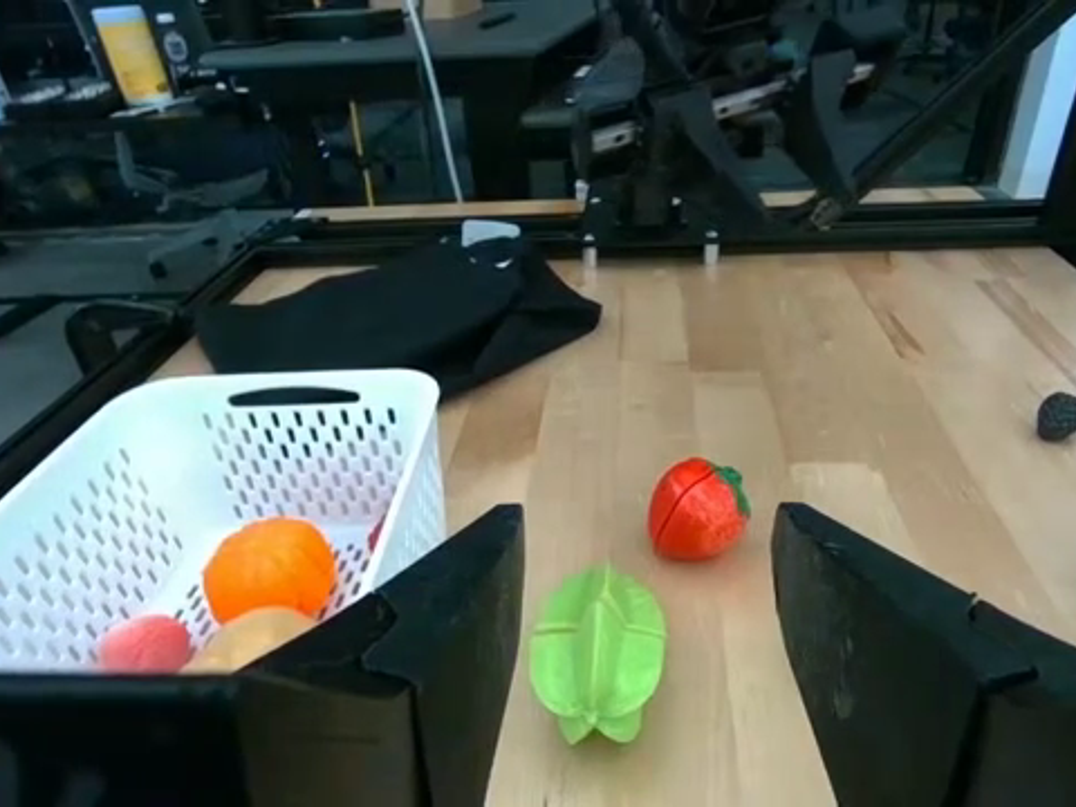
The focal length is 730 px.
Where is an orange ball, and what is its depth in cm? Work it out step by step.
Location: (270, 570)
Endpoints: (204, 572), (332, 566)
Size in pixels = sqrt((332 - 204)**2 + (572 - 566)**2) = 128 px
Real size ~ 5.1 cm
Depth = focal length * real size / size in pixels = 730 * 5.1 / 128 = 29.1 cm
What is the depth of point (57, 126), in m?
1.74
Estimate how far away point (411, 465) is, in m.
0.28
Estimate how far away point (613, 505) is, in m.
0.38
